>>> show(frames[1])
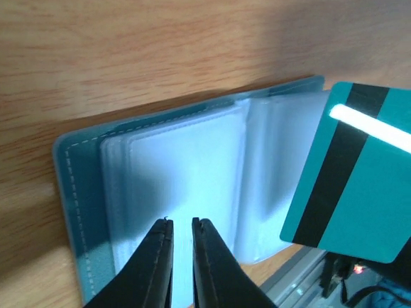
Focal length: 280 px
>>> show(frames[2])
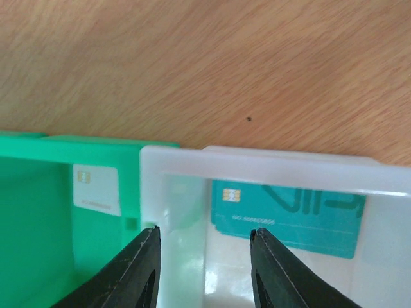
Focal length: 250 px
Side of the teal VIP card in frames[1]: right.
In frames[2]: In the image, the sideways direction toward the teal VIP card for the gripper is right.
